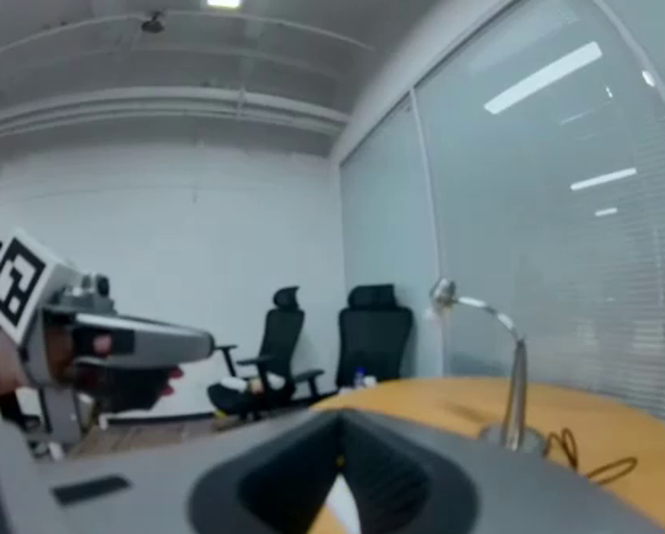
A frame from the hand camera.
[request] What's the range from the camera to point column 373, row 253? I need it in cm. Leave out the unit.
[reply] 182.0
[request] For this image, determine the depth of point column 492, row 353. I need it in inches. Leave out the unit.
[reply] 34.5
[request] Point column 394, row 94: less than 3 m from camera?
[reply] yep
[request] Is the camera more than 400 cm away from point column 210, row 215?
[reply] nope
